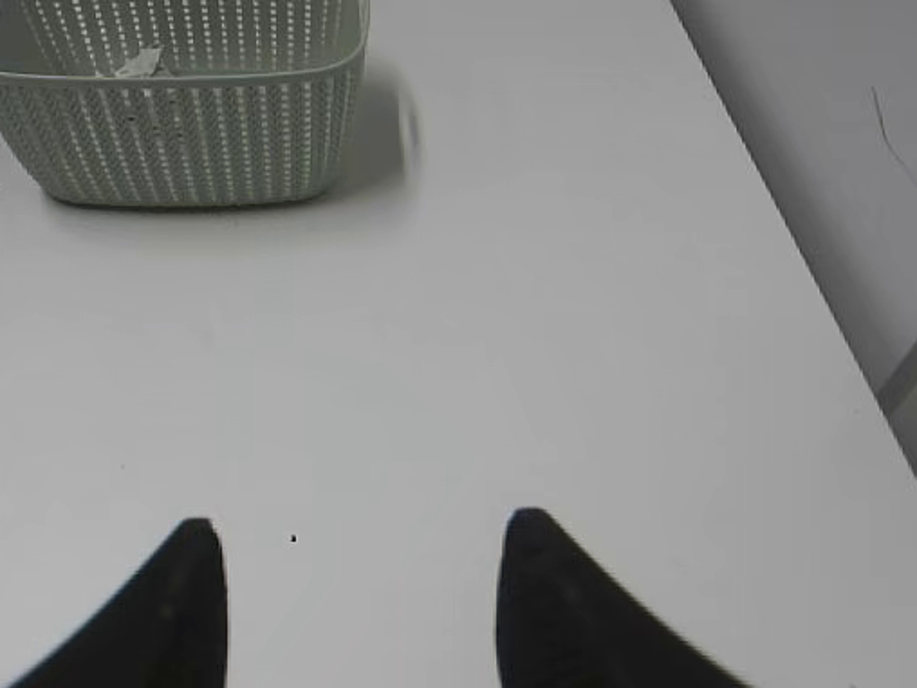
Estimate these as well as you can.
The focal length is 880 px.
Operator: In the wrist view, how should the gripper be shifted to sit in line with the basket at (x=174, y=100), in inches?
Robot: Left by 3.4 in, then up by 1.1 in.
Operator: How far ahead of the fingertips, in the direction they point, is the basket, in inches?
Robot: 13.9 in.
